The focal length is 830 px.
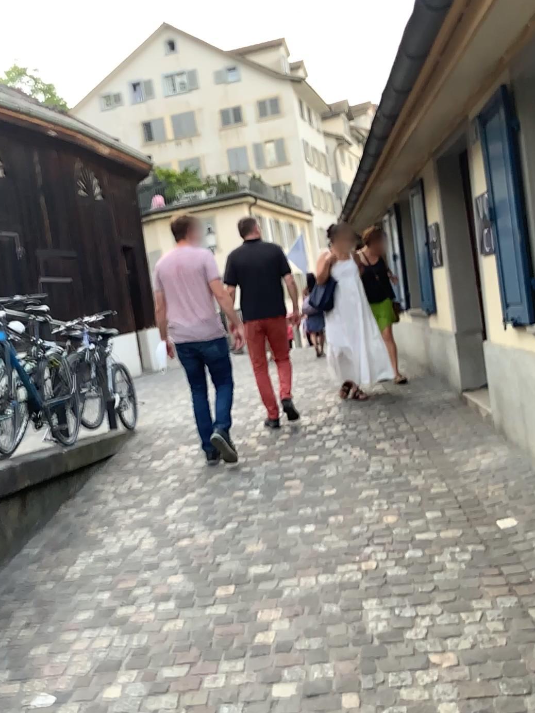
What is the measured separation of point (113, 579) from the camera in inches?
162

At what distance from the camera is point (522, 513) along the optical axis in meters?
4.12

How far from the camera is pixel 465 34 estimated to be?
3.84 metres

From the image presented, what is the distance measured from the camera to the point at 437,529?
4.13 m

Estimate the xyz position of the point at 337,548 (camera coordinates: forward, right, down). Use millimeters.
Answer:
(4071, 343, 944)

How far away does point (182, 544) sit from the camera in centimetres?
446

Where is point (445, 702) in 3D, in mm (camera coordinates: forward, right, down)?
(2634, 565, 1099)

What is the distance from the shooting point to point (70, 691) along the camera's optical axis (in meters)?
3.04

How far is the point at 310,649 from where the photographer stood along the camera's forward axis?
3.11m

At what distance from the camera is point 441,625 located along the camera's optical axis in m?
3.14

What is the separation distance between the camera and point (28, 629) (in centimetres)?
365

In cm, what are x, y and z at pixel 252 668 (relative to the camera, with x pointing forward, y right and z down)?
(302, -6, 114)
